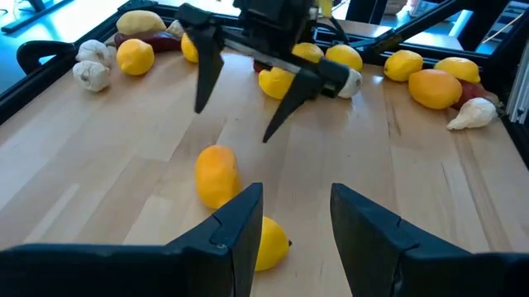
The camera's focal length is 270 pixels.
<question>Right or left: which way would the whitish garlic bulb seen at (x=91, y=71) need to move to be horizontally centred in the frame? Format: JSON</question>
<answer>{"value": "right"}</answer>
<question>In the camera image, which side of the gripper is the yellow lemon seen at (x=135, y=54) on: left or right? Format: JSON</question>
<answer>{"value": "left"}</answer>
